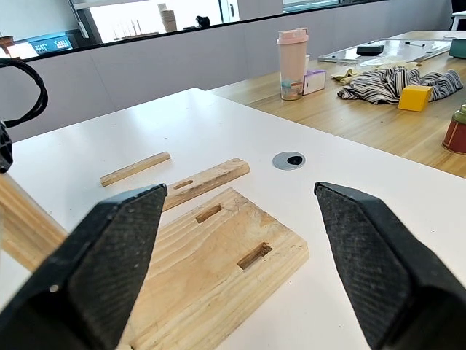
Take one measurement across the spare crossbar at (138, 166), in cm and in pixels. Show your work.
Actual size ≈ 13.8 cm
Opposite edges: (101, 182), (168, 154)
Size in pixels = √((168 - 101)² + (182 - 154)²) = 73 px
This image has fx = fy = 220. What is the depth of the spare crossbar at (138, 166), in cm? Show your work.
Distance from the camera = focal length · actual size / size in pixels = 220 · 13.8 / 73 = 41.6 cm
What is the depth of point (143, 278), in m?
0.080
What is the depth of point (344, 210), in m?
0.076
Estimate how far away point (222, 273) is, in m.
0.199
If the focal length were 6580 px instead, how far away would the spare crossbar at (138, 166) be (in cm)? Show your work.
Distance from the camera = focal length · actual size / size in pixels = 6580 · 13.8 / 73 = 1243.9 cm
